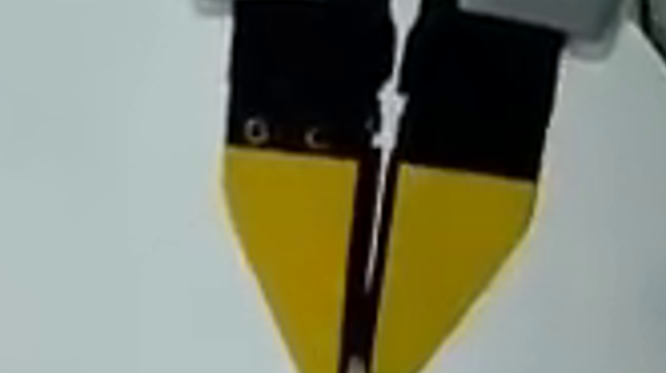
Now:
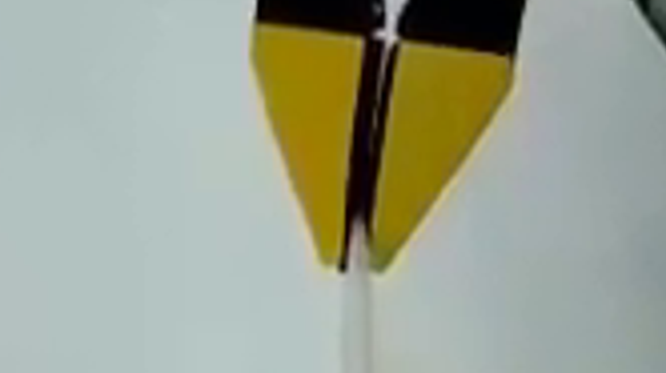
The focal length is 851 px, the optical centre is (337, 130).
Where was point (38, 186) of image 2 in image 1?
[20, 227]
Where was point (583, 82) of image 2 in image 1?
[585, 112]
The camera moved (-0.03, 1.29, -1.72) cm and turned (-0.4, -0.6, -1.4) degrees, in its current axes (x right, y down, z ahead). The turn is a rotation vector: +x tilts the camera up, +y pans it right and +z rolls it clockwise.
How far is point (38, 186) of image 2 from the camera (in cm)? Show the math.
In image 1: (20, 227)
Lens distortion: too large to triangulate
Depth by eye ≈ 44.1 cm
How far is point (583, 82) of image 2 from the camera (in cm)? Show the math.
In image 1: (585, 112)
Lens distortion: too large to triangulate
Depth by eye ≈ 33.8 cm
